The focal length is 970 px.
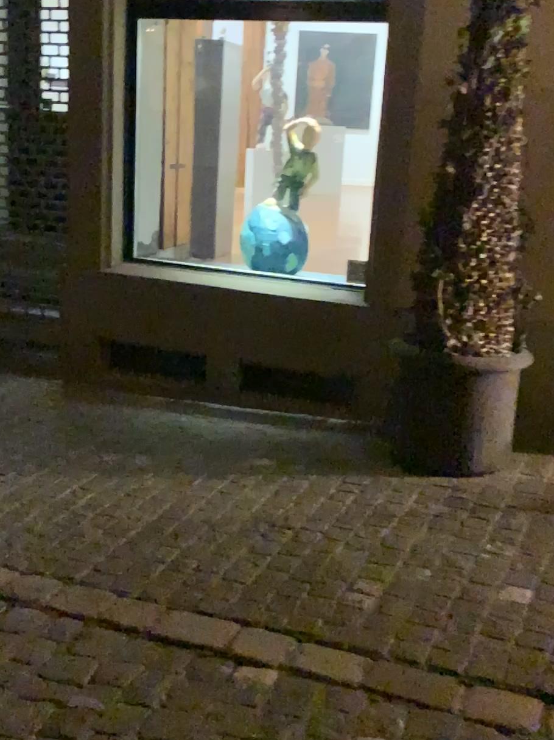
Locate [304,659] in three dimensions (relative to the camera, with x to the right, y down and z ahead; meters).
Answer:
(0.08, 0.80, 2.71)

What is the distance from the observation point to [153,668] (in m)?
2.67

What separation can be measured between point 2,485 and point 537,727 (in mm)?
2308

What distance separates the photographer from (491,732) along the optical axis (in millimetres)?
2423

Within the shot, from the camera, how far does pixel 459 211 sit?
13.0ft

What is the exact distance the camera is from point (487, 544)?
11.1 feet

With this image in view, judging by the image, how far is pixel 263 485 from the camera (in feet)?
12.7

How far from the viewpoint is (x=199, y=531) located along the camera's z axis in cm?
351

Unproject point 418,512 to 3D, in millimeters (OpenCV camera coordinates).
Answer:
(528, 532, 3639)

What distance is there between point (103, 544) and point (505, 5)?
2538 mm

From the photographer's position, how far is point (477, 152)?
12.6 ft

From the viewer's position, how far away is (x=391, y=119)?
4552mm

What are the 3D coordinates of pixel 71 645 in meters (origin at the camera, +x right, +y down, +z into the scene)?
(-0.59, 0.79, 2.78)

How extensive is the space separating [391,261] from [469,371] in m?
0.93

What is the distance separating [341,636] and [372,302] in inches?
88.3

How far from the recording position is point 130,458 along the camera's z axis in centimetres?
420
